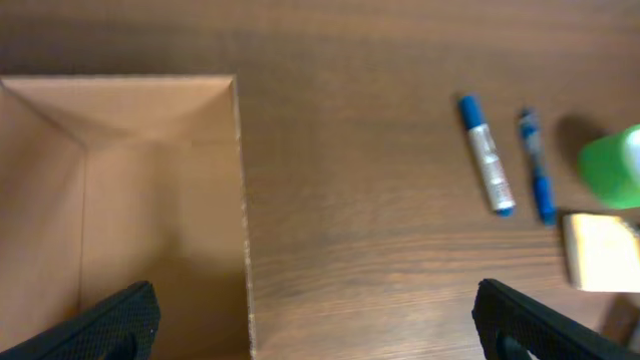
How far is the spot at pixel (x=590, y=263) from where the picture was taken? ~34.2 centimetres.
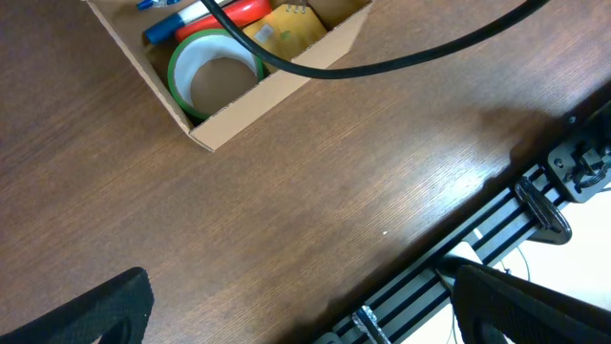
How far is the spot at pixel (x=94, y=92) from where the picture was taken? ~33.1 centimetres.
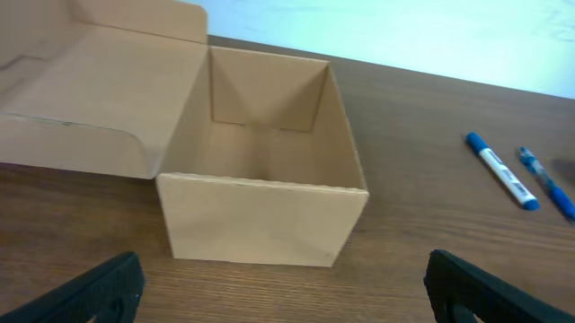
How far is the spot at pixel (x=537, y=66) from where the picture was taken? ~60.1 centimetres.
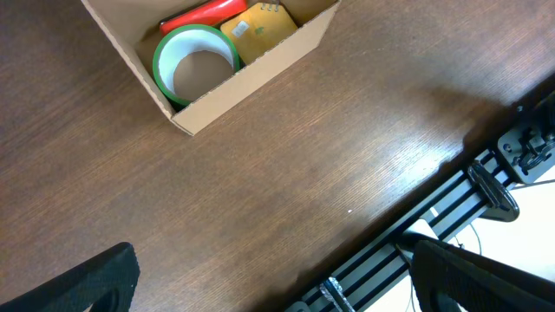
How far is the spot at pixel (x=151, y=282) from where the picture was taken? ~32.5 centimetres.
